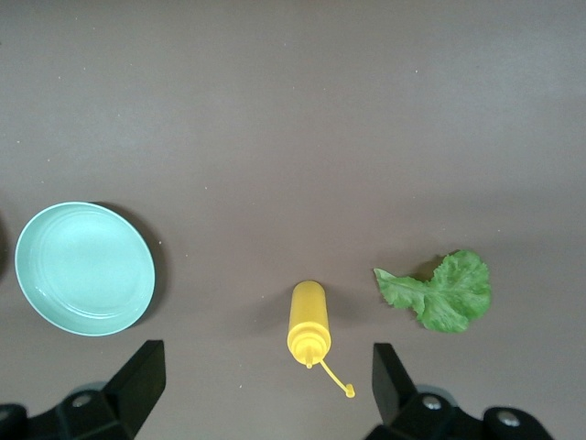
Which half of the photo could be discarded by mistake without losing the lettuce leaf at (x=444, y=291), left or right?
left
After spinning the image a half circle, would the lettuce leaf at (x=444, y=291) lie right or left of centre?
left
